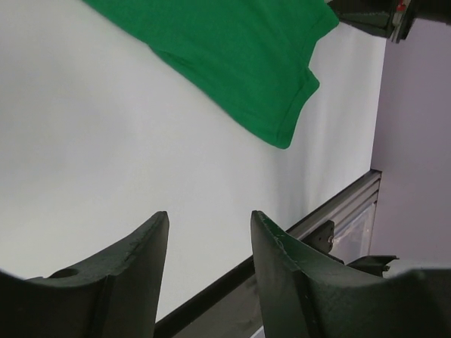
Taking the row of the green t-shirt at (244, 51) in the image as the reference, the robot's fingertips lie below it.
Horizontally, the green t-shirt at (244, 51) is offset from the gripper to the right.
